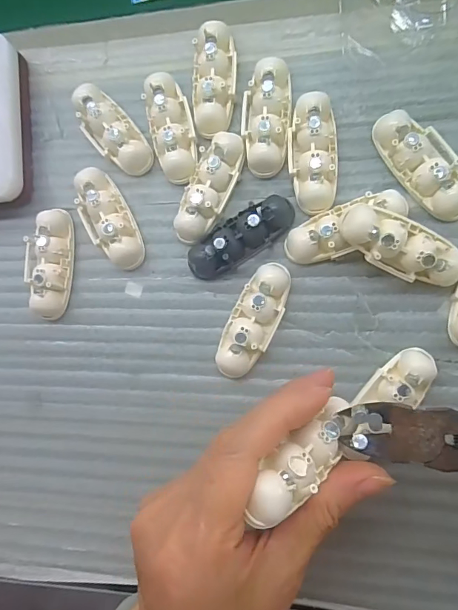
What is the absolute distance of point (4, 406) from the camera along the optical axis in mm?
255

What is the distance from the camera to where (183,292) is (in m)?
0.244

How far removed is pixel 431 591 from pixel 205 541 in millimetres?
140

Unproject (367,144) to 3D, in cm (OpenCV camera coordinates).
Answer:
(7.4, -8.6, 23.2)

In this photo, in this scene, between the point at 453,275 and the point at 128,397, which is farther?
the point at 128,397

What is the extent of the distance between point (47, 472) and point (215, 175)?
7.64 inches

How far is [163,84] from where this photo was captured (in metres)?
0.241

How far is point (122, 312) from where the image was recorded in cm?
24.9

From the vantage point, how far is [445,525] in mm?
207

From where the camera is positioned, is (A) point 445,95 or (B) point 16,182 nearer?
(A) point 445,95

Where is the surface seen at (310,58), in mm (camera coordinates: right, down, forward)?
(46, -137, 242)

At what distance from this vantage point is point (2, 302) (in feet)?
0.851

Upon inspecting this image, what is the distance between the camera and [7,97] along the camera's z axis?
250mm

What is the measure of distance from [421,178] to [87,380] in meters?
0.209

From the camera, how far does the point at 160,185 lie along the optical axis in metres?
0.253

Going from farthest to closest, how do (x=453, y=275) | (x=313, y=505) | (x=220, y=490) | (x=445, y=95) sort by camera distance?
1. (x=445, y=95)
2. (x=453, y=275)
3. (x=313, y=505)
4. (x=220, y=490)

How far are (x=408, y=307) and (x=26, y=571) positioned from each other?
256mm

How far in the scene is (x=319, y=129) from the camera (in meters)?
0.222

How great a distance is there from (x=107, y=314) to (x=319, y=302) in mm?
120

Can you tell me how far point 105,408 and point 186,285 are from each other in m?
0.084

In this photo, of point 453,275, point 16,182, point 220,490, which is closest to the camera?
point 220,490

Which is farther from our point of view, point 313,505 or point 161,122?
point 161,122

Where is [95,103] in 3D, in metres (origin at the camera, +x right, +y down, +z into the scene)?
(-0.075, -0.114, 0.245)
